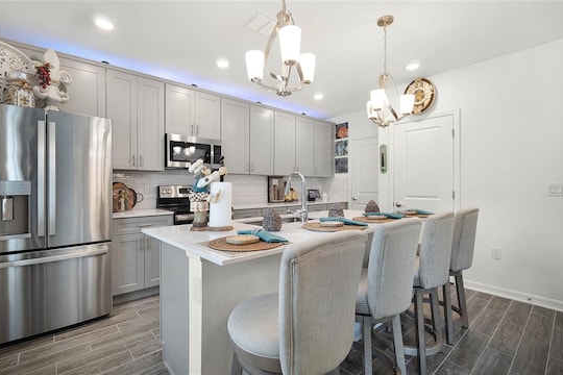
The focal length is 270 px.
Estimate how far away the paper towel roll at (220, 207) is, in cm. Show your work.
Endpoints: (220, 181), (219, 227)
True size ≈ 29.0 cm
Size in pixels = √((220 − 219)² + (227 − 181)²) = 46 px
Distance = focal length × true size ÷ size in pixels = 270 × 29.0 ÷ 46 = 170.2 cm
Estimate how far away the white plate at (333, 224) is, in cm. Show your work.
Endpoints: (319, 223), (343, 223)
True size ≈ 16.7 cm
Size in pixels = 343 − 319 = 24 px
Distance = focal length × true size ÷ size in pixels = 270 × 16.7 ÷ 24 = 187.9 cm
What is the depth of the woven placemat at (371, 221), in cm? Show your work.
Endpoints: (353, 217), (395, 220)
True size ≈ 33.2 cm
Size in pixels = √((395 − 353)² + (220 − 217)²) = 42 px
Distance = focal length × true size ÷ size in pixels = 270 × 33.2 ÷ 42 = 213.4 cm
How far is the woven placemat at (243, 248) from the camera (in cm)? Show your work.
Endpoints: (209, 241), (278, 247)
True size ≈ 32.8 cm
Size in pixels = √((278 − 209)² + (247 − 241)²) = 69 px
Distance = focal length × true size ÷ size in pixels = 270 × 32.8 ÷ 69 = 128.3 cm
